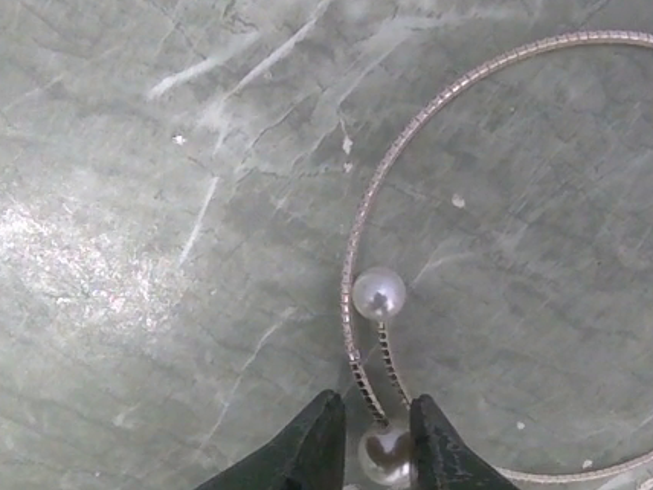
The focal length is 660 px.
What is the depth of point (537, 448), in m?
0.170
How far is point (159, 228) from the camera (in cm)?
13.7
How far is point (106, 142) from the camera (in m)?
0.130
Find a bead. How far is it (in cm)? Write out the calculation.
Location: (379, 293)
Opposite edges: (379, 267), (379, 321)
Size in the image = 321 - 267 = 54 px
True size ≈ 1.2 cm
Depth = focal length · true size / size in the image = 660 · 1.2 / 54 = 14.7 cm
